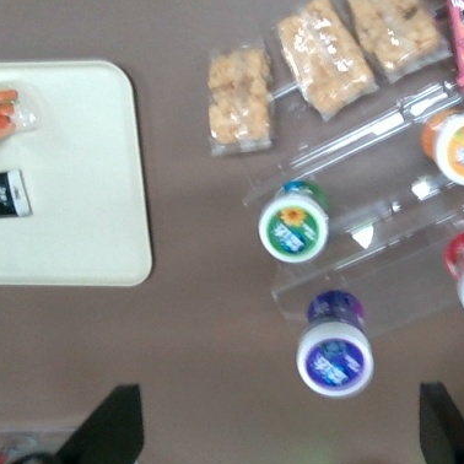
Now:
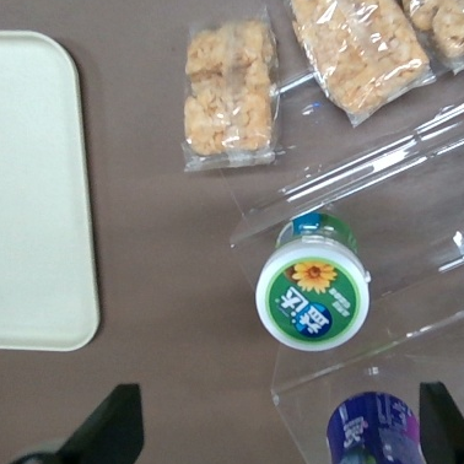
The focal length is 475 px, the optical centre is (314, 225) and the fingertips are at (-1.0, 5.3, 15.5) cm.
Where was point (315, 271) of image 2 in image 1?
[294, 214]
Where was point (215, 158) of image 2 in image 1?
[231, 146]
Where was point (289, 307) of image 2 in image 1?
[279, 236]
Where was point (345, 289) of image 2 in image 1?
[311, 224]
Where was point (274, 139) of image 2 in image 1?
[271, 131]
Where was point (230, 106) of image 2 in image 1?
[240, 110]
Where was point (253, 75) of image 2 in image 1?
[255, 88]
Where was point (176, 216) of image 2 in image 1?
[204, 187]
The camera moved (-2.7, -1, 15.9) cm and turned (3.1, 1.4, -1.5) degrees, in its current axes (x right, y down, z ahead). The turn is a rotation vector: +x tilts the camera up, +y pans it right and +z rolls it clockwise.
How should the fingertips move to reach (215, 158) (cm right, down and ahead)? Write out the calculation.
Same point in image 1: (231, 146)
Lens distortion: small
With the camera's turn undone = (231, 146) rotated by (-3.1, -1.4, 1.5) degrees = (221, 170)
Shift in y = 170 - 158 = 12 px
Pixels from centre = 170 - 225 = -55 px
Depth = (focal length * move down - pixels from centre * move ahead) / shift = (475 * (-1) - (-55) * 15.9) / 12 = (-475 - (-874.5)) / 12 = 399.5 / 12 = 33.3 cm
Right of the camera = (x - centre x) * depth / focal length = (215 - 314) * 33.3 / 475 = -6.9 cm
Down from the camera = (y - centre y) * depth / focal length = (158 - 225) * 33.3 / 475 = -4.7 cm
Offset = (right, down, depth) - fingertips = (-6.9, -4.7, 33.3) - (-1.0, 5.3, 15.5) = (-5.9, -10.0, 17.8) cm
Would the fingertips close on that exact spot? no
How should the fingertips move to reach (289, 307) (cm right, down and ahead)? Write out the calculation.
Same point in image 1: (279, 236)
Lens distortion: small
With the camera's turn undone = (279, 236) rotated by (-3.1, -1.4, 1.5) degrees = (267, 261)
Shift in y = 261 - 307 = -46 px
Pixels from centre = 261 - 225 = 36 px
Depth = (focal length * move down - pixels from centre * move ahead) / shift = (475 * (-1) - 36 * 15.9) / (-46) = (-475 - 572.4) / (-46) = -1047.4 / (-46) = 22.8 cm
Right of the camera = (x - centre x) * depth / focal length = (289 - 314) * 22.8 / 475 = -1.2 cm
Down from the camera = (y - centre y) * depth / focal length = (307 - 225) * 22.8 / 475 = 3.9 cm
Offset = (right, down, depth) - fingertips = (-1.2, 3.9, 22.8) - (-1.0, 5.3, 15.5) = (-0.2, -1.4, 7.3) cm
Would the fingertips close on that exact spot? no
